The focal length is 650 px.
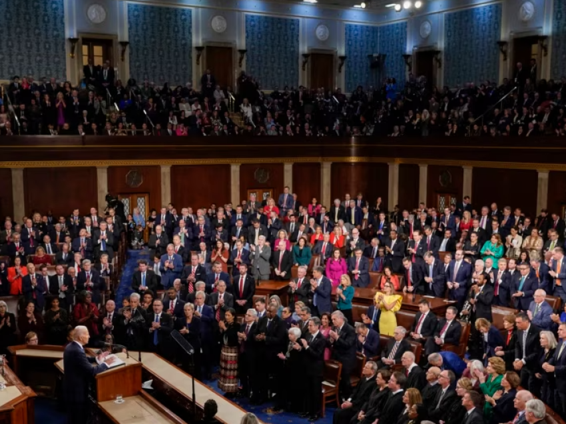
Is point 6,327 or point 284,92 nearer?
point 6,327

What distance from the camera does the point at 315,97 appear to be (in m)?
25.0

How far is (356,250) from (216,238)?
4.04 meters

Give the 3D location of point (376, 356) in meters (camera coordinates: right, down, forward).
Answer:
(1.36, 2.10, 9.47)

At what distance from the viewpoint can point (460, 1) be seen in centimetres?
2464

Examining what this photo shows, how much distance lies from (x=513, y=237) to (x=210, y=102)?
1291cm

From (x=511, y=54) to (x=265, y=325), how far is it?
17.4 metres

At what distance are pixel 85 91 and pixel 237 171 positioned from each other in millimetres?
5375

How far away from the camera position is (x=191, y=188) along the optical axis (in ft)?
68.7

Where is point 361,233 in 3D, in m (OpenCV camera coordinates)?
(2.17, 0.60, 18.03)

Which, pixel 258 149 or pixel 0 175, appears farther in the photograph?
pixel 258 149

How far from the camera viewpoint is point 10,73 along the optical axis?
858 inches

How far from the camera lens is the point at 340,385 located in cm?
935

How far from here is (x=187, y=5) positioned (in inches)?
969

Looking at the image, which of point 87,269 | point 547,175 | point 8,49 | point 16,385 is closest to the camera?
point 16,385

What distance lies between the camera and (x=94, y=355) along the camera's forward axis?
350 inches

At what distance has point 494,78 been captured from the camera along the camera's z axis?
23797 millimetres

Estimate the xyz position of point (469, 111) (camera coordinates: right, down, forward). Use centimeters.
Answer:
(609, -327, 2119)

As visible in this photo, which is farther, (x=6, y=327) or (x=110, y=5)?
(x=110, y=5)

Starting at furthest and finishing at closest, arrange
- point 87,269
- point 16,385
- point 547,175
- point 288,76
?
point 288,76 → point 547,175 → point 87,269 → point 16,385

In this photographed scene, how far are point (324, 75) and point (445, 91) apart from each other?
5914 millimetres

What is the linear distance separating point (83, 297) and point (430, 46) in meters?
19.5

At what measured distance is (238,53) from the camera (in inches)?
1019
